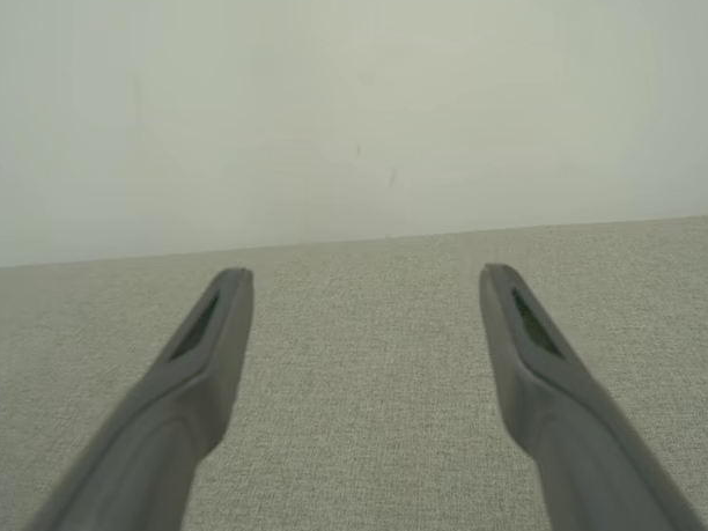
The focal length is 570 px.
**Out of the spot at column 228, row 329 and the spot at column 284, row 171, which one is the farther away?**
spot at column 284, row 171

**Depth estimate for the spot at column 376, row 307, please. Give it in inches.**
14.2

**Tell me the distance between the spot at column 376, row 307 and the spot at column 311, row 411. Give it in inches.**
3.7

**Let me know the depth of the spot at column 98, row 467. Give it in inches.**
2.8

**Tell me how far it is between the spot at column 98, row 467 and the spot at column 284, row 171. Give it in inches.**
22.8

